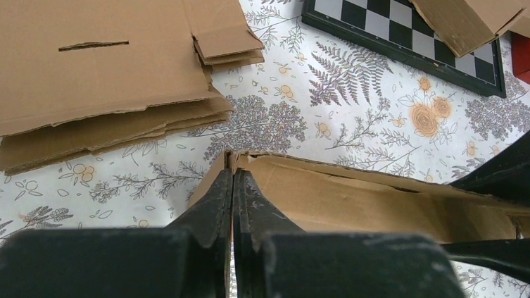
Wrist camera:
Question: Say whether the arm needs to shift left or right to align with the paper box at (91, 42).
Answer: Left

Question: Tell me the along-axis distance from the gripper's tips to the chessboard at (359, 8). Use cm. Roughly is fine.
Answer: 29 cm

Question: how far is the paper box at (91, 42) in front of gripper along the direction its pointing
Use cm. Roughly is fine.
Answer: 16 cm

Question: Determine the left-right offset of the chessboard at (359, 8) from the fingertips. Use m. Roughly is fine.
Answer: Right: 0.15 m

